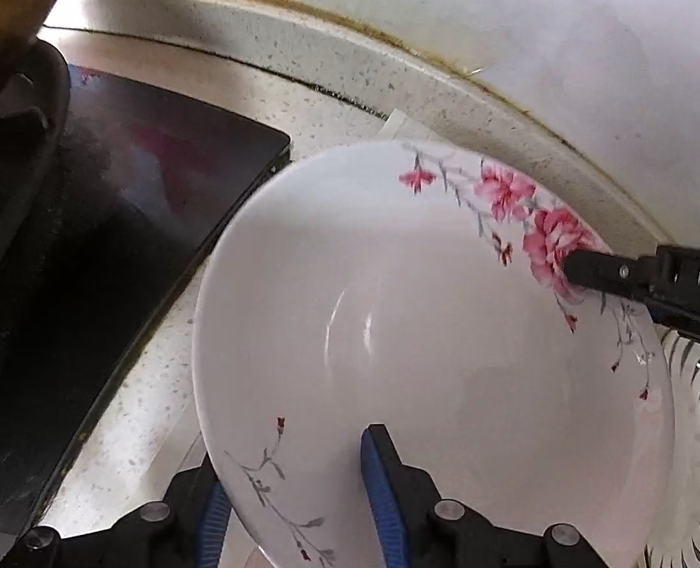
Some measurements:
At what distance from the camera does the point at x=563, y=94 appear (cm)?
22.1 centimeters
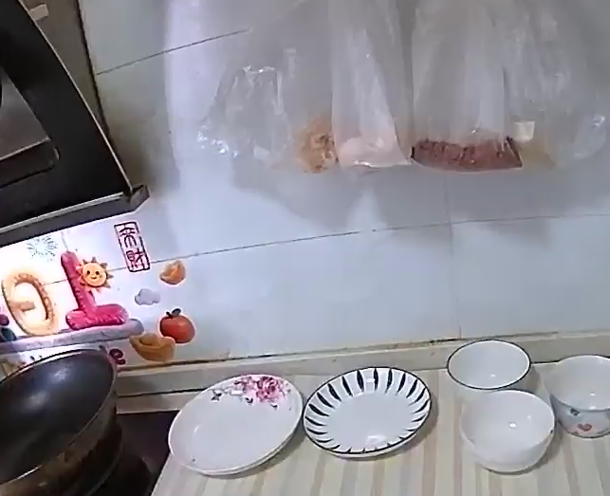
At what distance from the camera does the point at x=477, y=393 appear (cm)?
70.6 centimeters
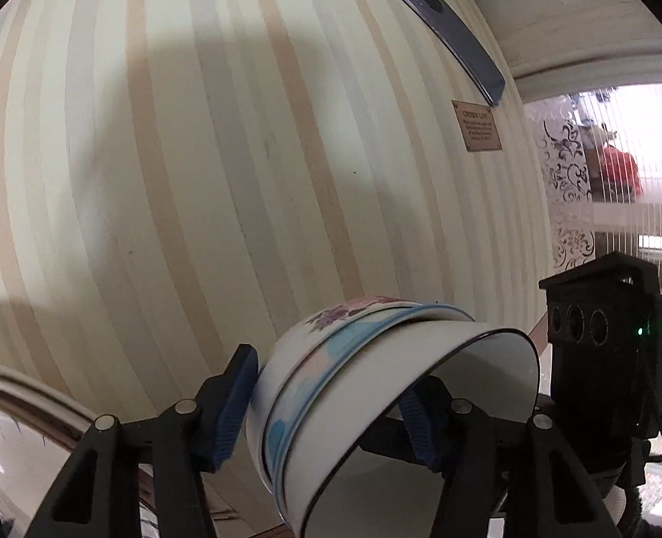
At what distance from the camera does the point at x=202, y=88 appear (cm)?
11.7 centimeters
